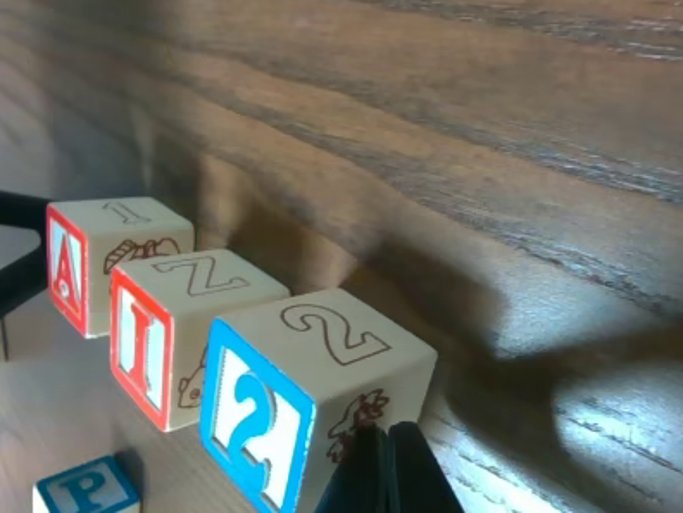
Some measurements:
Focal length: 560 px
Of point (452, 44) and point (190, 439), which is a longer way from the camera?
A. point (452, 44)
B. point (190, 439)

B

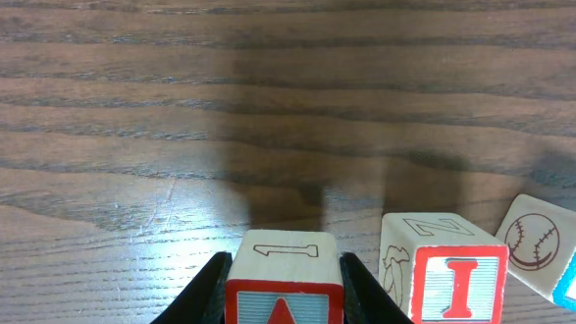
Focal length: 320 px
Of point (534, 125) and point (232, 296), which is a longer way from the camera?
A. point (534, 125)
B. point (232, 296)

A

